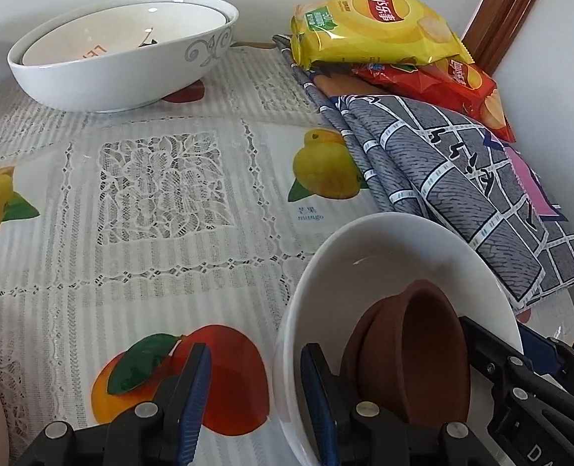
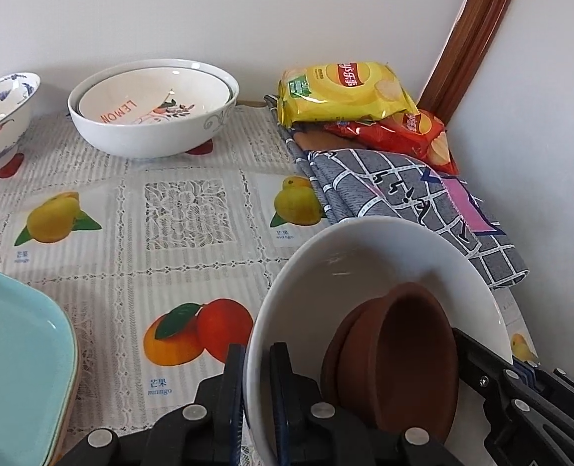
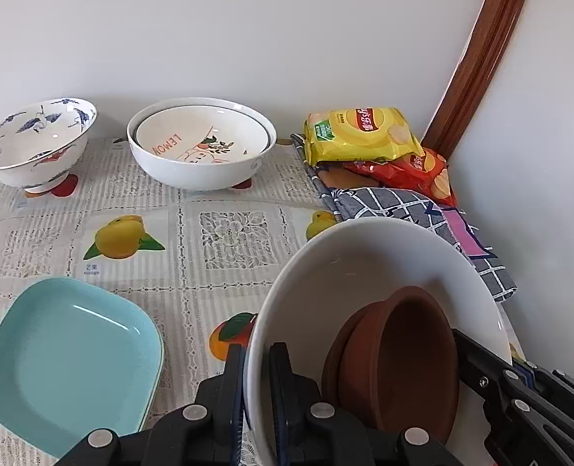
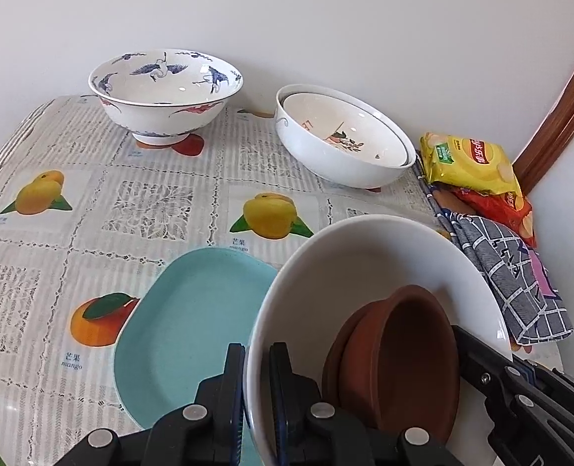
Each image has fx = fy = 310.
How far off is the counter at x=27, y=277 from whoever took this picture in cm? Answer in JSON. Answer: {"answer_cm": 18.7}
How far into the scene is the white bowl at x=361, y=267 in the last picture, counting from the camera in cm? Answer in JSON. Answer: {"answer_cm": 13.0}
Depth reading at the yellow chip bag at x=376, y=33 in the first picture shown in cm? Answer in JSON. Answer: {"answer_cm": 24.7}
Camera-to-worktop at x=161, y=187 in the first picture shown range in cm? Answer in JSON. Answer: {"answer_cm": 17.4}
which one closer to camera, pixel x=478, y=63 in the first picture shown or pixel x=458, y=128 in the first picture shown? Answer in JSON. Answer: {"answer": "pixel x=458, y=128 in the first picture shown"}
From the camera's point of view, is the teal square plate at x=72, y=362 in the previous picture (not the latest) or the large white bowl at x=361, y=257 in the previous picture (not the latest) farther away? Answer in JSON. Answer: {"answer": "teal square plate"}
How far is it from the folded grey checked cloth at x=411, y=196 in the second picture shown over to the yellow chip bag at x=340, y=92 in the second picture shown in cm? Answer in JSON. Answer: {"answer_cm": 16.3}
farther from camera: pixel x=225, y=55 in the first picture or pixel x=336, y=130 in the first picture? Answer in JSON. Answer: {"answer": "pixel x=225, y=55 in the first picture"}
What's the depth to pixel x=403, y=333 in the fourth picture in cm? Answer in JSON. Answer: {"answer_cm": 12.1}
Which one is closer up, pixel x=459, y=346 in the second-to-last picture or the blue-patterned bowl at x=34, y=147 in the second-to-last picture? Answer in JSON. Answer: {"answer": "pixel x=459, y=346 in the second-to-last picture"}
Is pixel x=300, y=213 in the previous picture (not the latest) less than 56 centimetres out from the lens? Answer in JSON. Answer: {"answer": true}
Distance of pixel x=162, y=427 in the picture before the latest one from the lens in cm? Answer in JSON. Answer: {"answer_cm": 6.1}
